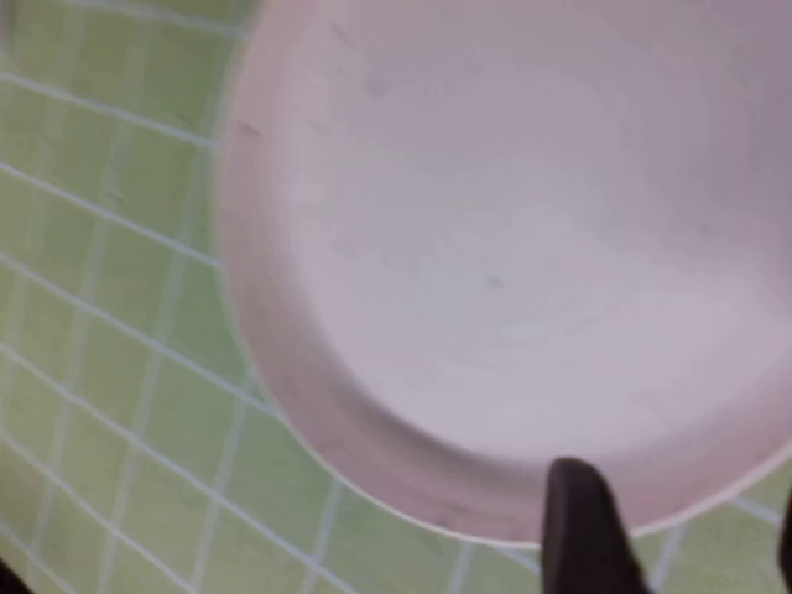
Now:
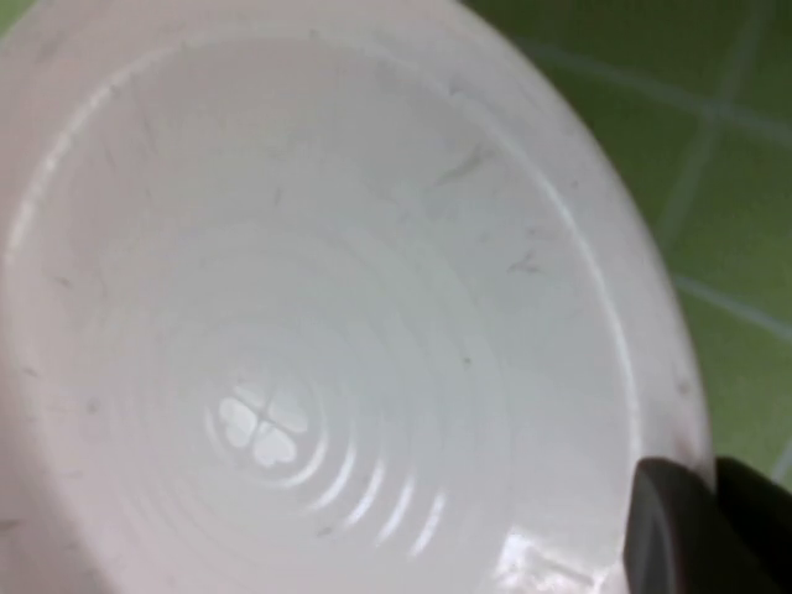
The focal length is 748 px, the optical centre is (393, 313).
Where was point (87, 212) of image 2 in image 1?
out of view
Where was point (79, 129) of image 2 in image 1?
out of view
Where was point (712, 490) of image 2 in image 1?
on the gripper
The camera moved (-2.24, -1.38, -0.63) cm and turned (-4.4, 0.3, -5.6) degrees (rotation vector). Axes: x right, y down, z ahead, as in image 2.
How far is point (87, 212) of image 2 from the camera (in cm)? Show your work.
Same point in image 1: out of view, so can't triangulate
Estimated depth ≈ 17.7 cm
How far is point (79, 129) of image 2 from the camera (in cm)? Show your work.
Same point in image 1: out of view, so can't triangulate
Estimated depth ≈ 17.2 cm
